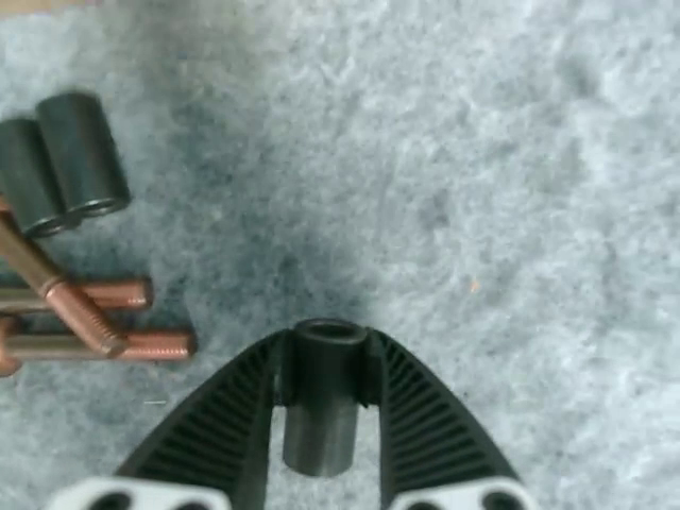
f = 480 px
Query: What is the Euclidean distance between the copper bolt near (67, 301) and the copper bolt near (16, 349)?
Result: 3.1cm
